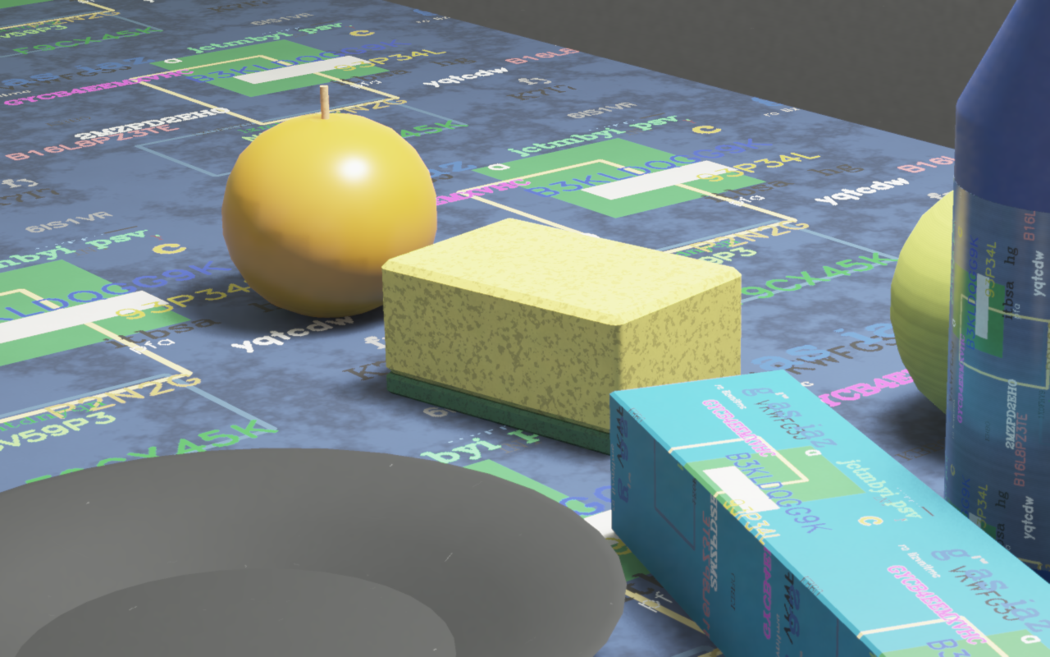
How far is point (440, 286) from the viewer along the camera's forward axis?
734mm

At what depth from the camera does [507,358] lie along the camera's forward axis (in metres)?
0.724

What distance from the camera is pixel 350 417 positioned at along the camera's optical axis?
742 millimetres

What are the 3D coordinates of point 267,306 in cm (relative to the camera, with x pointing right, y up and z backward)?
(-8.1, 0.7, -83.8)

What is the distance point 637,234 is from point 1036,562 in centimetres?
32.9

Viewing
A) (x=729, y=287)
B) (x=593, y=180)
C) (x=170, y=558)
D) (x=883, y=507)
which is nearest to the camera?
(x=883, y=507)

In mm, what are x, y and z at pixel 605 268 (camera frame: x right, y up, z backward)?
(22, 16, -735)

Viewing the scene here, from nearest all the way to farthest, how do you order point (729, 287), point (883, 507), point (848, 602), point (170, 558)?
point (848, 602), point (883, 507), point (170, 558), point (729, 287)

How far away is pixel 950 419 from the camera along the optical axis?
0.611m

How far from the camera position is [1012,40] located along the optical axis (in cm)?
57.8

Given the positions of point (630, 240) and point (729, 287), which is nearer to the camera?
point (729, 287)

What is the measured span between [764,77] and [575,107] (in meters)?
3.950

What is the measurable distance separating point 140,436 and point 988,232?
0.261m

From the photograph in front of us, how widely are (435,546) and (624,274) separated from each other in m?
0.131

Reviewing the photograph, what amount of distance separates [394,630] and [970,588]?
13.7 centimetres

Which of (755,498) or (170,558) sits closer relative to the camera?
(755,498)

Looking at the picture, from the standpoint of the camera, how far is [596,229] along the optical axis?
911 millimetres

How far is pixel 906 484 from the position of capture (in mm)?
587

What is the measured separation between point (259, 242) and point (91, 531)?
0.592 feet

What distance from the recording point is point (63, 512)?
639 mm

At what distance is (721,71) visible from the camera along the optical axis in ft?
16.547

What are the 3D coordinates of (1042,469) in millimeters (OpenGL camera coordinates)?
(115, -31, -588)

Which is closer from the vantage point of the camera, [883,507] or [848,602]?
[848,602]
